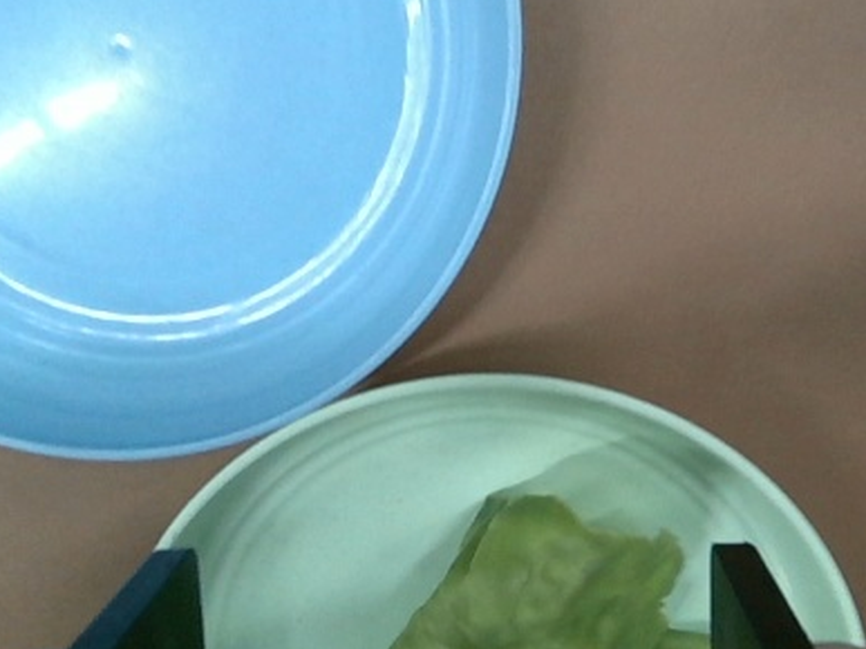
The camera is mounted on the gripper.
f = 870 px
In image terms, is the lettuce at pixel column 533, row 645 left of the end effector? Return a boolean.
Answer:
false
1.7 centimetres forward along the gripper axis — would that still leave it short of the lettuce at pixel column 533, row 645? Return a boolean.
Answer:
true
